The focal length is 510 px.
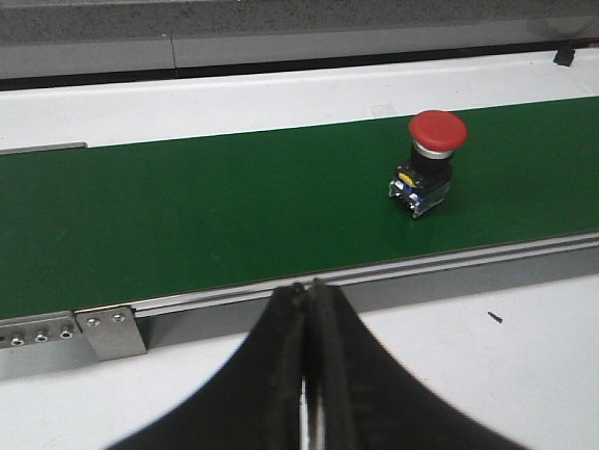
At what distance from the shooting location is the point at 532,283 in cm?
43.6

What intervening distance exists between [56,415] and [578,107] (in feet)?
1.641

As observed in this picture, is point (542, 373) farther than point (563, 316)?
No

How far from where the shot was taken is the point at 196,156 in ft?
1.358

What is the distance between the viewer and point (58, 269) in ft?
1.122

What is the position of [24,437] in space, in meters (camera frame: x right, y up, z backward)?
(-0.180, -0.138, -0.344)

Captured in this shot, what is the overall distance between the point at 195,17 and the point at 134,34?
6.7cm

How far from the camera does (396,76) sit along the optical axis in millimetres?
606

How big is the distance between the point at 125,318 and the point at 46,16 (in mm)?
333

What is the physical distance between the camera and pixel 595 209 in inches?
15.58

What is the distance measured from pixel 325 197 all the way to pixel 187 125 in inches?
8.52

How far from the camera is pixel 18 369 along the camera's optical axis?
1.215ft

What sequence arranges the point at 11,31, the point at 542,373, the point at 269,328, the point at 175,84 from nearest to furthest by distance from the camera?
the point at 269,328 → the point at 542,373 → the point at 11,31 → the point at 175,84

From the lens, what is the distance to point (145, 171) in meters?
0.400

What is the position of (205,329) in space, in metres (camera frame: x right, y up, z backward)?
(-0.072, -0.080, -0.396)

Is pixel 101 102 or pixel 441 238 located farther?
pixel 101 102

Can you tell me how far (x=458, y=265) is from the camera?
1.240 feet

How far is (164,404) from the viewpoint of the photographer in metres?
0.361

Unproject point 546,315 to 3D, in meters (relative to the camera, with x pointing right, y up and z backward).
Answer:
(0.201, -0.073, -0.417)

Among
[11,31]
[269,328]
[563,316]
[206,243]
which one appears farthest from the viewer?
[11,31]

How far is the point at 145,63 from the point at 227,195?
0.264m

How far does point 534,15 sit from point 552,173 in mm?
290

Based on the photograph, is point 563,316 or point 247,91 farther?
point 247,91
